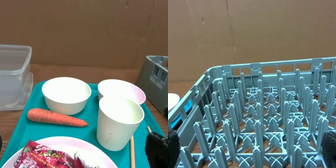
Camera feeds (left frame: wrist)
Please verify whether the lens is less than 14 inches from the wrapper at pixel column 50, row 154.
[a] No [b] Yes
b
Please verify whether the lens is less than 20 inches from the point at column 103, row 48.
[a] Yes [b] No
b
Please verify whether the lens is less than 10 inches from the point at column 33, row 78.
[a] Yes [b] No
b
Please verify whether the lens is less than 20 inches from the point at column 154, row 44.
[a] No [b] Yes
a
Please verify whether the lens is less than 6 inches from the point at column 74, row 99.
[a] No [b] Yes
a
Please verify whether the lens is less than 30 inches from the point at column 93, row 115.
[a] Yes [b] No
a
